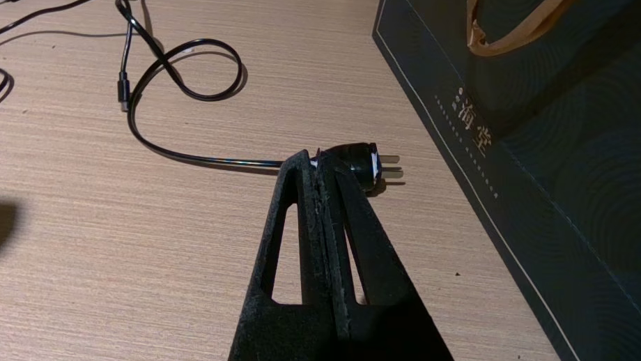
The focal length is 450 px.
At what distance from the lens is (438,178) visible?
319 mm

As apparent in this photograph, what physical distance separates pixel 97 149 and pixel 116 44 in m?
0.128

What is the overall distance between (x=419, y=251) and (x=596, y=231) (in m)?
0.096

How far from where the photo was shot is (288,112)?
1.133 feet

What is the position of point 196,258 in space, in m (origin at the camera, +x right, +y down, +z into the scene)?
(-0.073, 0.046, 0.257)

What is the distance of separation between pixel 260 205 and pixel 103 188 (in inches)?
4.14

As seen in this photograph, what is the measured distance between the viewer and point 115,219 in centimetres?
26.8

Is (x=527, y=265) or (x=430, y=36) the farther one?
(x=430, y=36)

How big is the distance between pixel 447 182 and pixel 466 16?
0.107 metres

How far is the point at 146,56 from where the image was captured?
1.234ft

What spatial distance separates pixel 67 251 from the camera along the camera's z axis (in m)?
0.250

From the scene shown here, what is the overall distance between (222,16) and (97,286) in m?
0.287

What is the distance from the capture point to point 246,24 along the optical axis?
1.374 feet

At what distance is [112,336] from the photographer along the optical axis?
222mm

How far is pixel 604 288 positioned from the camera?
0.211 meters

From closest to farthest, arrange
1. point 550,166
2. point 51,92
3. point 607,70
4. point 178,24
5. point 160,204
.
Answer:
point 607,70 → point 550,166 → point 160,204 → point 51,92 → point 178,24

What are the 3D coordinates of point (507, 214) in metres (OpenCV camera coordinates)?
(0.107, 0.020, 0.270)

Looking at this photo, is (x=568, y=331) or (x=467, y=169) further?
(x=467, y=169)

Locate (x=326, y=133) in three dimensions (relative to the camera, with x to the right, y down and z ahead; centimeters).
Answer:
(0.3, -3.5, 33.4)

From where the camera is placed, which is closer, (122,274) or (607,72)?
(607,72)

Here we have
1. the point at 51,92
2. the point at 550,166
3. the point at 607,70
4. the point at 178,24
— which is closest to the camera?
the point at 607,70

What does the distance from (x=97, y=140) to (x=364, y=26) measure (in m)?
0.262

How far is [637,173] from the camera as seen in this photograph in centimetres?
18.7
